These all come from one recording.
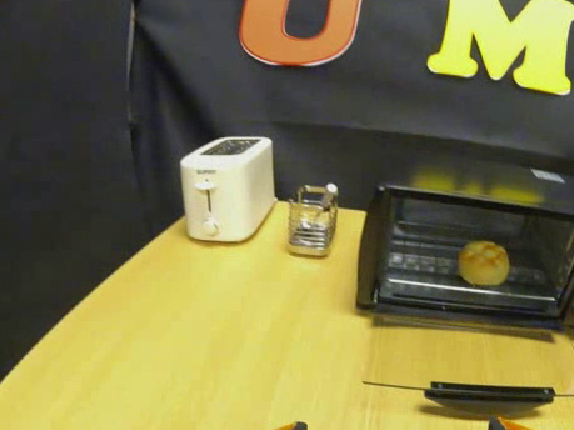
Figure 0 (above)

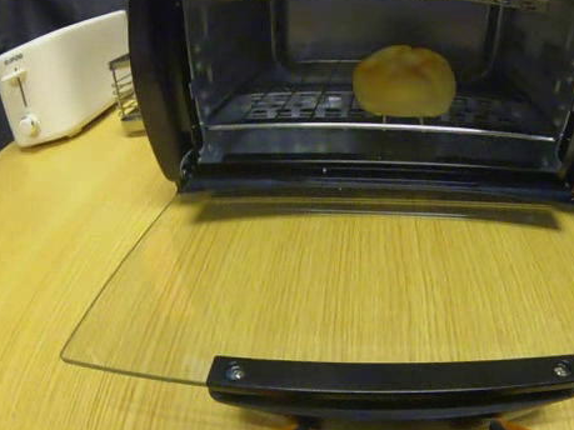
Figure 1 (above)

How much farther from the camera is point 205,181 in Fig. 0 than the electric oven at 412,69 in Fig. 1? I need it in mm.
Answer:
397
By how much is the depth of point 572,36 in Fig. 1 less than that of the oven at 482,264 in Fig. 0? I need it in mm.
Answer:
286
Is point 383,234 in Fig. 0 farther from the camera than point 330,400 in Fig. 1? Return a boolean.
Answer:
True
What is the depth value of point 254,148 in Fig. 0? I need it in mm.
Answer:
719
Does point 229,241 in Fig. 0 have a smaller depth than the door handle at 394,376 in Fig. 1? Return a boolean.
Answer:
False
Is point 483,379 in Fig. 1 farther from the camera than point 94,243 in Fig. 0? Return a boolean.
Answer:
False
